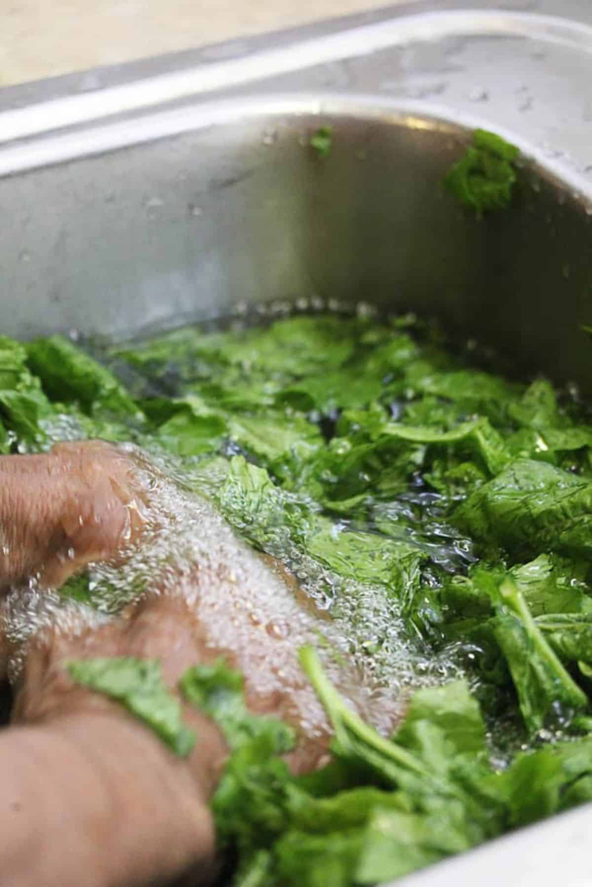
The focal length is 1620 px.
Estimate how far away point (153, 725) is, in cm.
54.6
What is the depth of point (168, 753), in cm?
54.6
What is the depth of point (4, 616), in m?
0.673
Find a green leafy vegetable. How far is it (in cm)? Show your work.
Pixel: (137, 695)
Opposite edges: (80, 659), (195, 738)
Size in the image = sqrt((195 - 80)^2 + (738 - 659)^2) = 140 px
Real size ≈ 4.8 cm
Distance = focal length * real size / size in the image = 1620 * 4.8 / 140 = 55.5 cm
